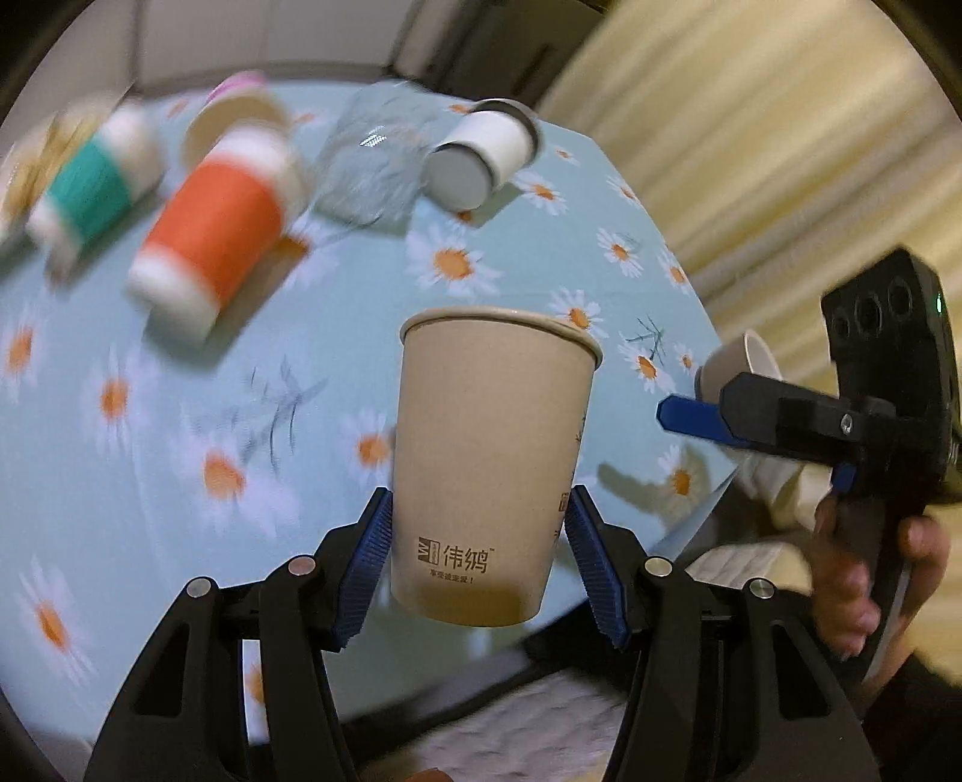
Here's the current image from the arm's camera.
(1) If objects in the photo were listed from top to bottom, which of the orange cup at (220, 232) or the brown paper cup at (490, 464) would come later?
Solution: the brown paper cup
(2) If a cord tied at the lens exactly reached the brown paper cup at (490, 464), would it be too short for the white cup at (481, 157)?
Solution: yes
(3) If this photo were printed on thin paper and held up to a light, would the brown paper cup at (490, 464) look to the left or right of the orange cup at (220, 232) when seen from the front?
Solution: right
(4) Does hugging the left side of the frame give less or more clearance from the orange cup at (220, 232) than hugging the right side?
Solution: less
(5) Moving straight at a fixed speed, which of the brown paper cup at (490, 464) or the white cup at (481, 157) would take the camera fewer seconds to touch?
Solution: the brown paper cup
